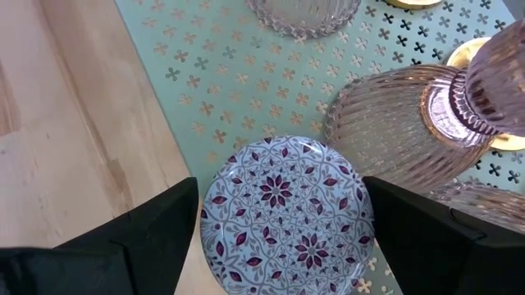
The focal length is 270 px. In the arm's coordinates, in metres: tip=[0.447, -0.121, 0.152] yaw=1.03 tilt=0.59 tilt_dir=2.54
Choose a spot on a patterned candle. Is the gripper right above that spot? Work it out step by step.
Patterned candle: at (282, 217)
Going straight down, the gripper lands at: (286, 191)
Gap right in the picture ≈ -0.004 m
Gap up in the picture ≈ -0.011 m
Picture right, in the arm's axes = (cos(yaw), sin(yaw)) = (cos(1.03), sin(1.03)) = (0.515, 0.857)
Picture up, in the arm's axes = (-sin(yaw), cos(yaw)) = (-0.857, 0.515)
Move = gap right * picture right + gap up * picture up = -0.004 * (0.515, 0.857) + (-0.011) * (-0.857, 0.515) = (0.007, -0.009) m
Target = tip + move = (0.447, -0.121) + (0.007, -0.009) = (0.454, -0.130) m
Length of the move = sqrt(0.007^2 + (-0.009)^2) = 0.011 m
Lined up (within 0.02 m)? 0.011 < 0.02, so yes
